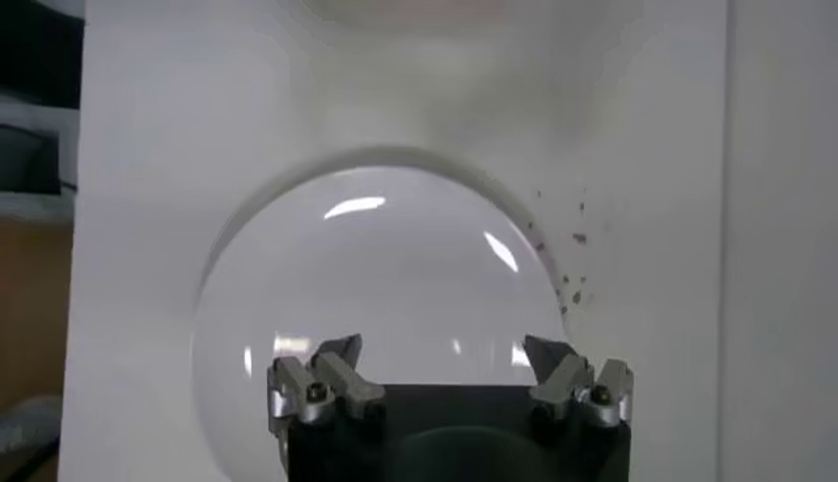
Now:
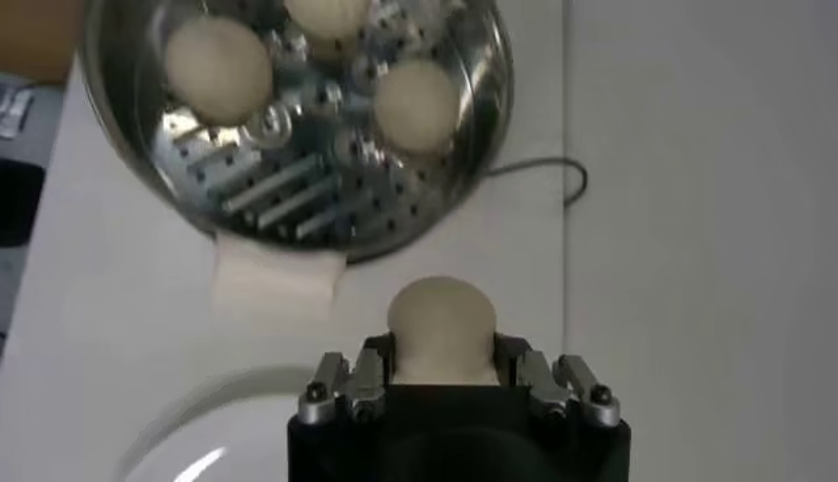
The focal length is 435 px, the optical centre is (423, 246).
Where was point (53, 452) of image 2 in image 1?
[149, 236]
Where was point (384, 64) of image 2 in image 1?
out of view
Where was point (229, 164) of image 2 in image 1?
out of view
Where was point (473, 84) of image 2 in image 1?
out of view
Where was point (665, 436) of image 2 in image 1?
out of view
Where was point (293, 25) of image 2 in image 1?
out of view
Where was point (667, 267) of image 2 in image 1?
out of view
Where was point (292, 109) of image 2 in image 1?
out of view
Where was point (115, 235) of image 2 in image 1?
out of view
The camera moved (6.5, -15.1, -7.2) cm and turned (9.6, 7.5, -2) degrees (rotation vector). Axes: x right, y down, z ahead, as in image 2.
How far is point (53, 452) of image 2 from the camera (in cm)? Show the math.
In image 1: (149, 236)
Lens distortion: small
Corrected for the turn = (149, 236) rotated by (-9.6, -7.5, 2) degrees = (58, 300)
Disparity in y = 300 − 452 = -152 px
Pixels from centre = 300 − 246 = 54 px
Depth = (focal length × move down − pixels from centre × move ahead) / disparity = (435 × (-15.1) − 54 × (-7.2)) / (-152) = (-6568.5 − (-388.8)) / (-152) = -6179.7 / (-152) = 40.7 cm
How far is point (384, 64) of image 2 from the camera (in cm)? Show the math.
In image 1: out of view, so can't triangulate
Estimated depth ≈ 39.4 cm
